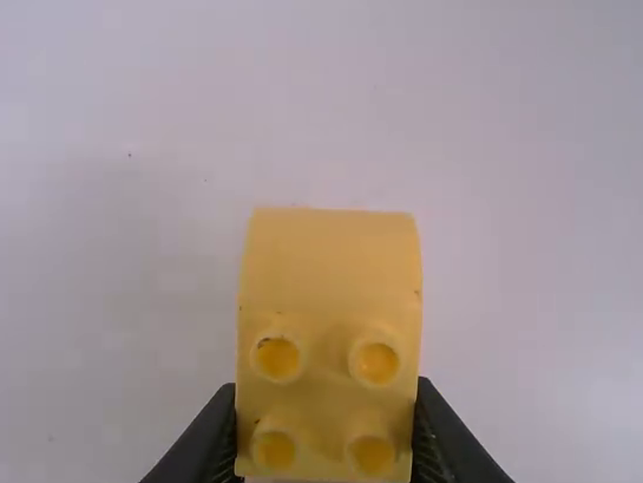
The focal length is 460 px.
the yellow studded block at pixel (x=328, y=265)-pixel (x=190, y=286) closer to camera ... the yellow studded block at pixel (x=328, y=265)
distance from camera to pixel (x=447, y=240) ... 6.2 inches
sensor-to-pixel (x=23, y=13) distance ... 5.8 inches
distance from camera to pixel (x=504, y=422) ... 6.2 inches
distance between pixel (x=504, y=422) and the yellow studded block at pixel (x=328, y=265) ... 4.6 inches
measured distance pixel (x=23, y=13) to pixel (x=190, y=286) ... 4.1 inches
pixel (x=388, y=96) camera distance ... 6.3 inches
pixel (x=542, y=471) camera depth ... 6.2 inches
